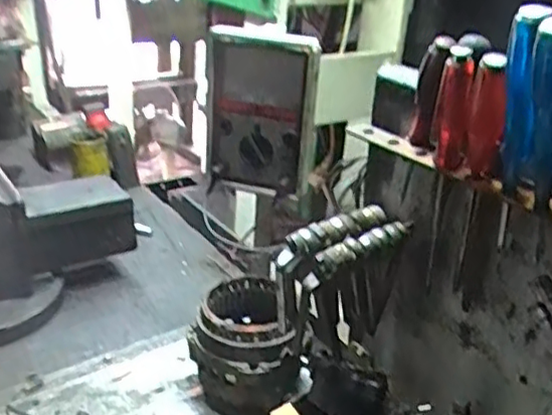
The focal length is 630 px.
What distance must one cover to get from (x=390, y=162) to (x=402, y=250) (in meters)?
0.09

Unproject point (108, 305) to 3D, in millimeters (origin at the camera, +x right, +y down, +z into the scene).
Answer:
(-274, 160, 1032)

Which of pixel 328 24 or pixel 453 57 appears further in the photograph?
pixel 328 24

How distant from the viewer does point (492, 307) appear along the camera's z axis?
56.6cm

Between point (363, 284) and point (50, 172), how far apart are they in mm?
1049

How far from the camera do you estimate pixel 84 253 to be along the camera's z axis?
39.55 inches

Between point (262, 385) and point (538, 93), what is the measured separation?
1.447 ft

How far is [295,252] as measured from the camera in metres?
0.60

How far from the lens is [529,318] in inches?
20.66

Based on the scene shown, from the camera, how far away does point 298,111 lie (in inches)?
27.44

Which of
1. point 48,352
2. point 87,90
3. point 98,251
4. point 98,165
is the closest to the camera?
point 48,352

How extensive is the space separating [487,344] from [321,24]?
967 millimetres

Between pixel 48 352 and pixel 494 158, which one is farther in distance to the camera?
pixel 48 352

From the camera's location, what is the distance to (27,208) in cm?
92.6

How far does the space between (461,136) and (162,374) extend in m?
0.49

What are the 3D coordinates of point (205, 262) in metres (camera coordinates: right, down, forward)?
(-0.127, 0.099, 1.144)

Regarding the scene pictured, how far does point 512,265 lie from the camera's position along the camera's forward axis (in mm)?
523

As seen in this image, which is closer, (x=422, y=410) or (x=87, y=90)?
(x=422, y=410)

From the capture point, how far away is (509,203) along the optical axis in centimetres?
49.5

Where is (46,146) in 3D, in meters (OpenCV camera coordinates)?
(-0.500, -0.133, 1.380)

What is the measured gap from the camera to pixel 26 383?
0.78m

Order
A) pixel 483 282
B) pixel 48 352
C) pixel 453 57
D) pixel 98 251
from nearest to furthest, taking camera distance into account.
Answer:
pixel 453 57 → pixel 483 282 → pixel 48 352 → pixel 98 251

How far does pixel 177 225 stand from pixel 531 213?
799 millimetres
